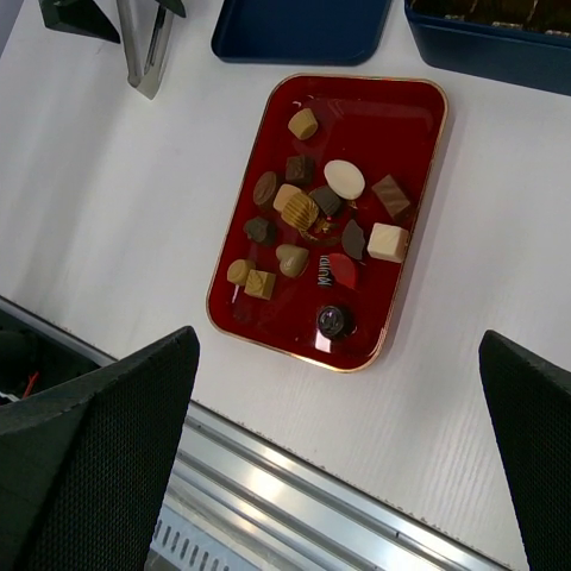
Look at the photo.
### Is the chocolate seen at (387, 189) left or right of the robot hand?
right

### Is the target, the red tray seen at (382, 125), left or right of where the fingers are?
right

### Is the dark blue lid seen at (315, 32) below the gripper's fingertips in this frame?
no

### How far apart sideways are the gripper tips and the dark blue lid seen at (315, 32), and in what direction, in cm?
2.7 left

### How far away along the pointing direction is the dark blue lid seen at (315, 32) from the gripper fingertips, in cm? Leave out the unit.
38.4

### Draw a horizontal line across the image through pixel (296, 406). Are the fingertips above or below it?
above

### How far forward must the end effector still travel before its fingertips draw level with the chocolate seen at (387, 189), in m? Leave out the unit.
0.209

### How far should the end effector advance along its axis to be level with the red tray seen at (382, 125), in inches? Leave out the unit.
10.9

